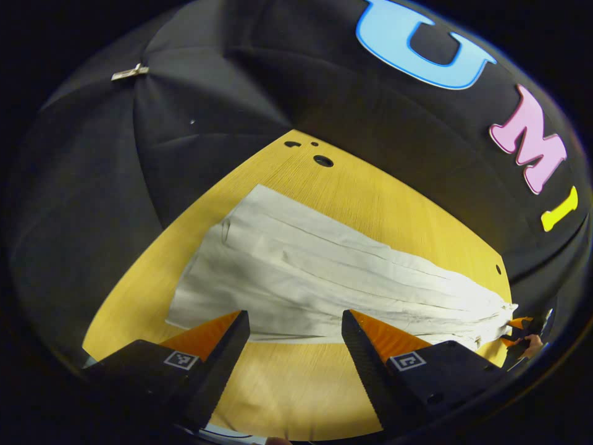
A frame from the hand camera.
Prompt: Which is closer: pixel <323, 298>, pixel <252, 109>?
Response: pixel <323, 298>

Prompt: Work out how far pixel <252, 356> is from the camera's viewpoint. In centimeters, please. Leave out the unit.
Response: 15.0

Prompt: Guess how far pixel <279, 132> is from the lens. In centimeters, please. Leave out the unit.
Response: 61.7

